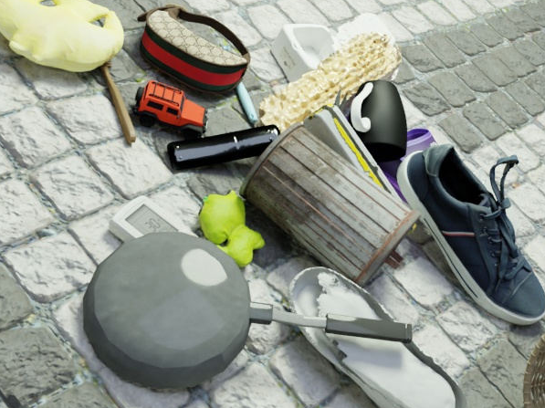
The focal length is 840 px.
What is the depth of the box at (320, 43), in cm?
134.2
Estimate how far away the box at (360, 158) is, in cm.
112.3
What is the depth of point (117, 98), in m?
1.086
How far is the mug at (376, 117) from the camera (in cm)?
115.9
